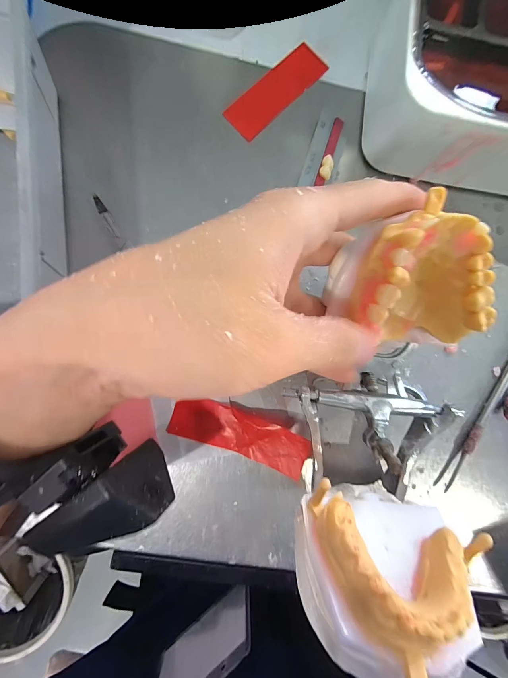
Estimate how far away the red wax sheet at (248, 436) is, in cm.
18.3
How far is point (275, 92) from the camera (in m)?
0.209
